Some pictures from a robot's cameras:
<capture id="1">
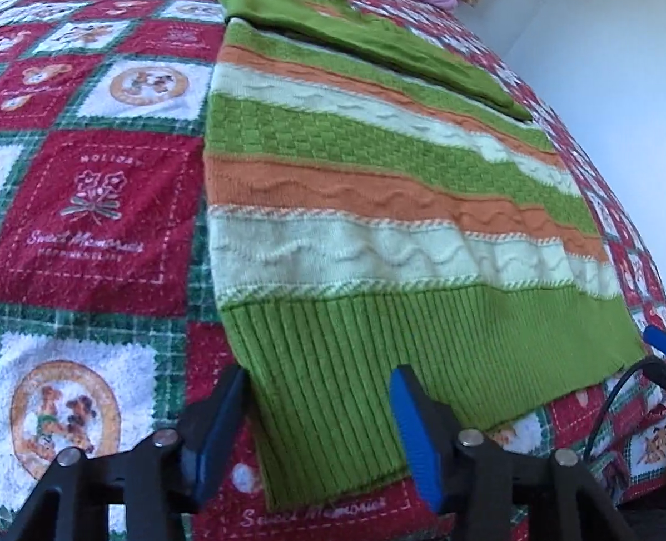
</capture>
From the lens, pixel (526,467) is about 6.5 centimetres away.
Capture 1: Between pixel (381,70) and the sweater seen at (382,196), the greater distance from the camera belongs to pixel (381,70).
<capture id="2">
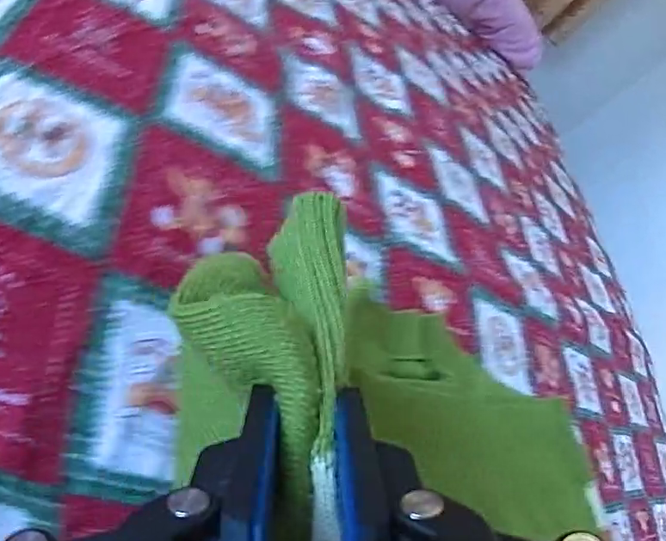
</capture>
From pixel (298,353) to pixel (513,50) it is 129.3 centimetres.
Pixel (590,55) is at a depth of 183.1 centimetres.
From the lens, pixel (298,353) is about 12.4 centimetres away.
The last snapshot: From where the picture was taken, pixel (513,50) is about 118.7 centimetres away.
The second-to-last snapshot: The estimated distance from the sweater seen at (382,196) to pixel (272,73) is 12.1 centimetres.
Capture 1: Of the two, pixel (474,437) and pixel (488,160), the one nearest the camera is pixel (474,437).
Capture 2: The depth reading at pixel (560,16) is 160.0 centimetres.
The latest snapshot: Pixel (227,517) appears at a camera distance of 7.9 centimetres.
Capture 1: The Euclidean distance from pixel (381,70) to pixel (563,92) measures 204.1 centimetres.
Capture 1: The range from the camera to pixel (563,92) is 151.7 centimetres.
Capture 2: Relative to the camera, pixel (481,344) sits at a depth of 40.4 centimetres.
